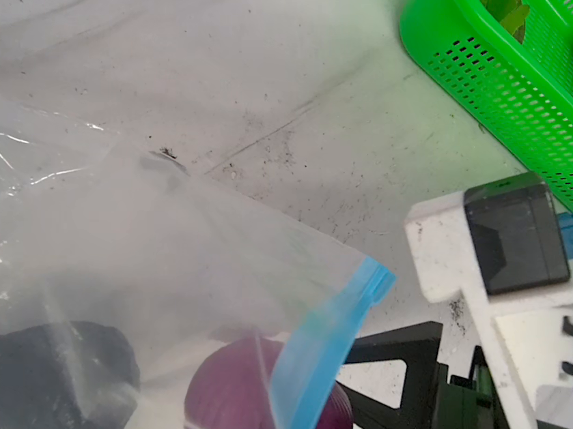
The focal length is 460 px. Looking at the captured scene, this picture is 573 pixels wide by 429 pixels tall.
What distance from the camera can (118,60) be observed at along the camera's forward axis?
0.974 ft

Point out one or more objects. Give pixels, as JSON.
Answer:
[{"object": "blue zipper", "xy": [311, 358]}]

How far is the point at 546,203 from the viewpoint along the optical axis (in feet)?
0.425

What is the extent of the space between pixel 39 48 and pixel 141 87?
5.9cm

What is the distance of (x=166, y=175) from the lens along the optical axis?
295 millimetres

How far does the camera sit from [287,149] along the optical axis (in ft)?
1.107

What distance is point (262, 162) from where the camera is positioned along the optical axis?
1.070 feet

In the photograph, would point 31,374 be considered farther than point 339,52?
No

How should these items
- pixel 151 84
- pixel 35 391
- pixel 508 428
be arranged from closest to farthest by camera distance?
pixel 508 428
pixel 35 391
pixel 151 84

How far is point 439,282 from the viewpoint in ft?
0.467

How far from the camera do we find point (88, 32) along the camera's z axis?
29.3 cm

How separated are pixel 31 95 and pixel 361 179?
0.228 metres

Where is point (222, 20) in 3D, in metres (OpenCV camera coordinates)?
(-0.045, -0.131, 0.336)

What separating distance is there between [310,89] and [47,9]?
180 mm

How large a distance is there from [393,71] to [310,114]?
99mm

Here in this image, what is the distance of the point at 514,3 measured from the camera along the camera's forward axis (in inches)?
15.46

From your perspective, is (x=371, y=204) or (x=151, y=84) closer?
(x=151, y=84)

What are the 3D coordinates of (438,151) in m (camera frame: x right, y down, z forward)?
(0.133, -0.051, 0.403)
